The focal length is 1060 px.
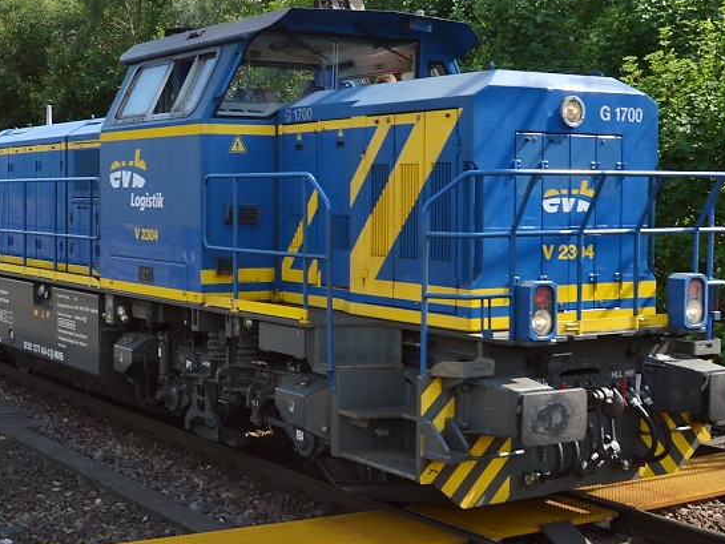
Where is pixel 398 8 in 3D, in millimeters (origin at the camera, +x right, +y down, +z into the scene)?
(634, -4804, 19301)

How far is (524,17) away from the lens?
51.5ft

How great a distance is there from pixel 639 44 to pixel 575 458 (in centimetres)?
1018

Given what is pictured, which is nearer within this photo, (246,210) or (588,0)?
(246,210)

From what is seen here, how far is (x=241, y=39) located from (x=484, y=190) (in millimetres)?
2304

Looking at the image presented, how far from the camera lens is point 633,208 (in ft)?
24.4

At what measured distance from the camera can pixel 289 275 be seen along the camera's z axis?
7.91 metres

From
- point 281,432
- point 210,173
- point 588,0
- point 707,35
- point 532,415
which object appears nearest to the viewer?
point 532,415

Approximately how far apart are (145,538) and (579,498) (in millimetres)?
2921

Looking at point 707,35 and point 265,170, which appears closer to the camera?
point 265,170

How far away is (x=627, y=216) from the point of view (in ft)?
24.3

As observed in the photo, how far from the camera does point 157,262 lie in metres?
8.46

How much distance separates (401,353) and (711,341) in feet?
6.82

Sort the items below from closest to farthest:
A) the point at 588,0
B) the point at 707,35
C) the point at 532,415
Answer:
the point at 532,415 < the point at 707,35 < the point at 588,0

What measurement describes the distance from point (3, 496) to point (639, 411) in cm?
439

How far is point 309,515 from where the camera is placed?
725 cm

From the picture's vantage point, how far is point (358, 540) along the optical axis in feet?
21.4

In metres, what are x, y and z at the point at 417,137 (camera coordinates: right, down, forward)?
(0.34, -0.87, 6.87)

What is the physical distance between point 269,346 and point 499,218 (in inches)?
71.6

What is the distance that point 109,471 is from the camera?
8.10 meters

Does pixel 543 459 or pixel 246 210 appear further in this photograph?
pixel 246 210

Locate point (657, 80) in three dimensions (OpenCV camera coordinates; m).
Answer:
(3.52, -2.32, 13.16)

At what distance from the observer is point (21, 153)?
11.7 meters
